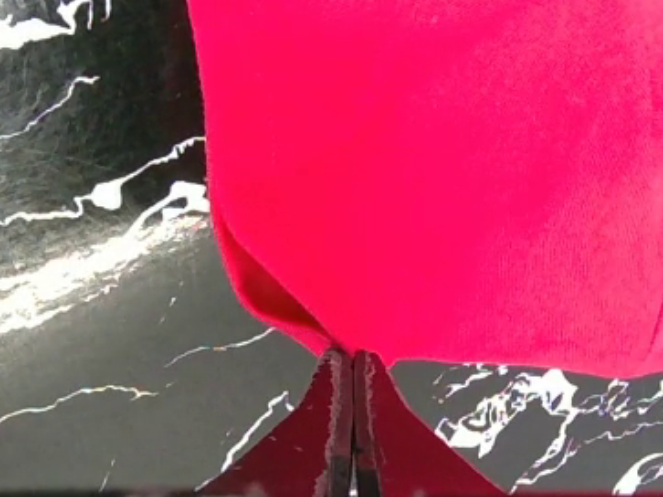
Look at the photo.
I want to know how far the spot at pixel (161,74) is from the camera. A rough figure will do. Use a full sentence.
The image puts the spot at pixel (161,74) at a depth of 16 centimeters.

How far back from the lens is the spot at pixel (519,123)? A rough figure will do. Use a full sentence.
The spot at pixel (519,123) lies at roughly 19 centimeters from the camera.

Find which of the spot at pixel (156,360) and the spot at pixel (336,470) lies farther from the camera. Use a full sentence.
Comparing how far the spot at pixel (156,360) and the spot at pixel (336,470) are from the camera, the farther is the spot at pixel (156,360).

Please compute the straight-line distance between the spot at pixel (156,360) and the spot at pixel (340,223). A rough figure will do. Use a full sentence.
As the crow flies, the spot at pixel (156,360) to the spot at pixel (340,223) is 6 centimeters.

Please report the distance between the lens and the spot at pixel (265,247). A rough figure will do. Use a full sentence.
Measured from the camera, the spot at pixel (265,247) is 18 centimeters away.

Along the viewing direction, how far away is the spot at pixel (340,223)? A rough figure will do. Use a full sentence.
Relative to the camera, the spot at pixel (340,223) sits at a depth of 19 centimeters.

